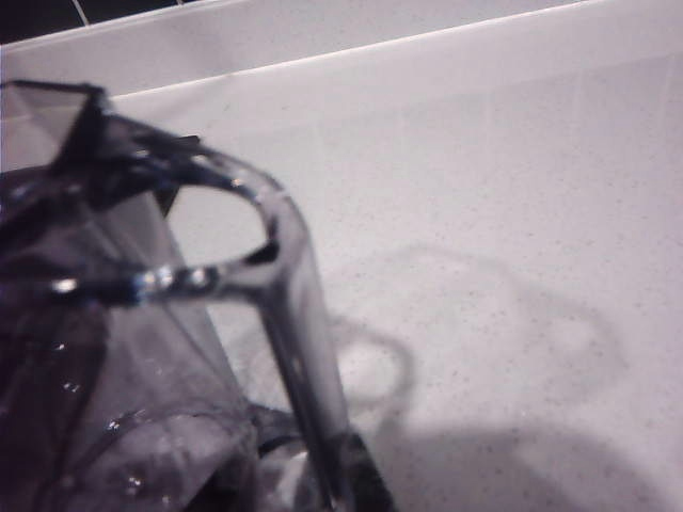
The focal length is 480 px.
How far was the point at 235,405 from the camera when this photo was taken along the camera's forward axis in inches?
5.96

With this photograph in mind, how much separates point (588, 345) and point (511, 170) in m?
0.103

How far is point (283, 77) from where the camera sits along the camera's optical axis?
37.7 cm

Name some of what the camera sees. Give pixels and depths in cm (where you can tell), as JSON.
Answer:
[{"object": "clear mug", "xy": [129, 353]}, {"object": "white counter", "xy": [512, 236], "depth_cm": 18.8}]

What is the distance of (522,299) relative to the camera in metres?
0.163

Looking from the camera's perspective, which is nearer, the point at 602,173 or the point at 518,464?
the point at 518,464

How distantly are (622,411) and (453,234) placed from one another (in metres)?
0.089

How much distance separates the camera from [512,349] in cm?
14.8

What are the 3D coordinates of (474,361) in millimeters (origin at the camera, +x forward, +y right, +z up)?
(148, 38, -32)

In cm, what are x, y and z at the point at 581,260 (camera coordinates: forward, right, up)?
(17.1, 8.2, -0.2)

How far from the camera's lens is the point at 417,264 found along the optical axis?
0.186 metres

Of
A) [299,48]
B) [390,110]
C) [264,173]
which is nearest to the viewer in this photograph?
[264,173]

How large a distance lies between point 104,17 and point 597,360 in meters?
0.414

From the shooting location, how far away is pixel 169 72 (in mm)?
394

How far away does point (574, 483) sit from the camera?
0.116m

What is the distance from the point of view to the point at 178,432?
0.486ft

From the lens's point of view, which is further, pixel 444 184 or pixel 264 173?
pixel 264 173

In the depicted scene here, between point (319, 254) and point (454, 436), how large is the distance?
0.095m
